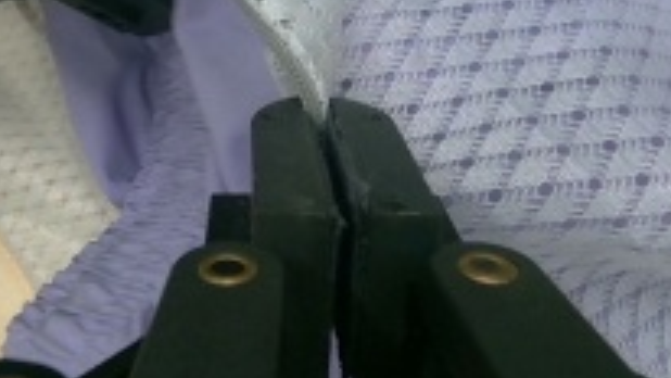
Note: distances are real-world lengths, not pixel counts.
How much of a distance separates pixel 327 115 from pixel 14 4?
170 mm

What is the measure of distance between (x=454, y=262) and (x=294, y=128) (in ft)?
0.110

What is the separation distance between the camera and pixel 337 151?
0.095 meters

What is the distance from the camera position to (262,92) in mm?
143

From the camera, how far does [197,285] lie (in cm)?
6.8

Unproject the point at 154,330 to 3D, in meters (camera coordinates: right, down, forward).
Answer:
(-0.016, 0.012, 0.062)

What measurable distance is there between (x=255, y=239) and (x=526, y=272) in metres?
0.028

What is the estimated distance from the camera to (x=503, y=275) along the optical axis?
0.074 meters

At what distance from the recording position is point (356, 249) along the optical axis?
8.0cm

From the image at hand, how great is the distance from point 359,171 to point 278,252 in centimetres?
1.5

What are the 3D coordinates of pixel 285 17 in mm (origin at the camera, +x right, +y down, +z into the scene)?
(-8, -28, 113)

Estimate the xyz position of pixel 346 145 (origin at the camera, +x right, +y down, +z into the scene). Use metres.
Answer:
(0.001, -0.006, 0.093)

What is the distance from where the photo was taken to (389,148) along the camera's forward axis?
3.65 inches

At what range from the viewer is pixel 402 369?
83 mm

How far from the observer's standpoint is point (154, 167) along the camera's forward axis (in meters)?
0.198

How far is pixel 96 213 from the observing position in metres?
0.209
